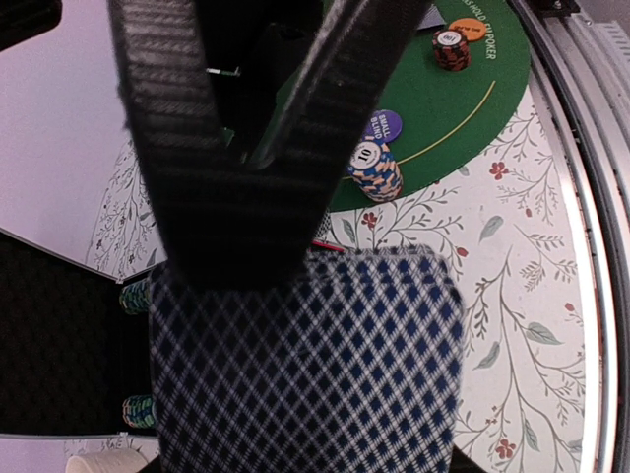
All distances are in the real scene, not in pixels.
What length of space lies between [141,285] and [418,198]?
0.317 meters

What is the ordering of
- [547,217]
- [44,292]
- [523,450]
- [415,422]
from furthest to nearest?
[44,292], [547,217], [523,450], [415,422]

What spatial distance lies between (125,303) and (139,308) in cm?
2.1

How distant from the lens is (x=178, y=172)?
0.110 feet

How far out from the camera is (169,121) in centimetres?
3.2

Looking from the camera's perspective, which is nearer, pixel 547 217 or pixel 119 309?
pixel 547 217

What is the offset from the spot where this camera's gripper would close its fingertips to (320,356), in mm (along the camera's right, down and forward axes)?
(1, -33, -45)

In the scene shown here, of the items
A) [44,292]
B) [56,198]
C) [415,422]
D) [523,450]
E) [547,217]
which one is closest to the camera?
[415,422]

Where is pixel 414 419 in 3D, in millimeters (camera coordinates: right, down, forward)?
(16, 30, 46)

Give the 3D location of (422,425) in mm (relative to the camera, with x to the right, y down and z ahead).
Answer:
(18, 31, 46)

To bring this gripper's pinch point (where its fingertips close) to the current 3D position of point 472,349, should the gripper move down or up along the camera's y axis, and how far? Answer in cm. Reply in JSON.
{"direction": "down", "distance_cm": 4.0}

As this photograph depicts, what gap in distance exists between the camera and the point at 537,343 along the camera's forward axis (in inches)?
8.25

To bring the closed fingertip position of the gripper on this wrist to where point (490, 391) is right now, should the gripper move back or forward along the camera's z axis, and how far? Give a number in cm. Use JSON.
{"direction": "forward", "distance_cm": 12.0}

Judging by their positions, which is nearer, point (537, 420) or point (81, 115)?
point (537, 420)

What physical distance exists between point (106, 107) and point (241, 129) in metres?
0.628

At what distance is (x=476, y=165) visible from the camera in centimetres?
28.3

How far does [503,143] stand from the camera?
277 mm

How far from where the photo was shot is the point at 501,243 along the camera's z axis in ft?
0.820

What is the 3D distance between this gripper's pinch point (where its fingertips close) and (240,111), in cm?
11.7

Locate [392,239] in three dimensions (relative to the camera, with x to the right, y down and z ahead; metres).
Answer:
(0.071, 0.007, 0.295)

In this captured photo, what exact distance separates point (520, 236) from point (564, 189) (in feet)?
0.210

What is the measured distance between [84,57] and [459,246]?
2.425 feet

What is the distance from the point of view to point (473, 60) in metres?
0.321

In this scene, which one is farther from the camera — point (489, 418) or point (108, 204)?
point (108, 204)

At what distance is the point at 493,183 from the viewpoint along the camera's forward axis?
270 millimetres

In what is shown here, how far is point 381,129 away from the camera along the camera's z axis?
1.099 ft

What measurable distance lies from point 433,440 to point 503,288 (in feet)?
0.767
